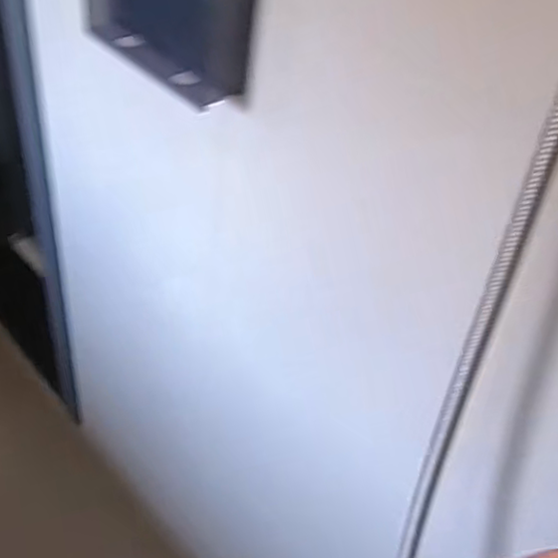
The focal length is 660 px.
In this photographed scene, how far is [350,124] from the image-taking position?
91.1 centimetres

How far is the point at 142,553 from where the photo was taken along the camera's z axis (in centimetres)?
150.5

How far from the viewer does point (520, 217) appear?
386 mm

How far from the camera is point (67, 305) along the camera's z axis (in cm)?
118.5

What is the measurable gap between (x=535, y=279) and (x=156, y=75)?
0.364 metres

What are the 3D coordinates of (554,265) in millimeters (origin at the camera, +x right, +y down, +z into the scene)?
(176, -8, 447)

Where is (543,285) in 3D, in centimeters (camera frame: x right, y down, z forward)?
(17.4, 0.5, 46.0)

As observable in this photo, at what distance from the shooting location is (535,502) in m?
0.531

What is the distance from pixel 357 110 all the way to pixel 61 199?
1.578 feet

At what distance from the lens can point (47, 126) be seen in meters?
0.944

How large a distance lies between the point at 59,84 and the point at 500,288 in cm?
71.0

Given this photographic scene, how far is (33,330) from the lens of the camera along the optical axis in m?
1.784

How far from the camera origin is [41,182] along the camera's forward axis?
1019mm

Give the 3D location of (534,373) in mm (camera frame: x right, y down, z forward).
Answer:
(183, 69, 497)

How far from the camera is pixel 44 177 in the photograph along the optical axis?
1010 mm
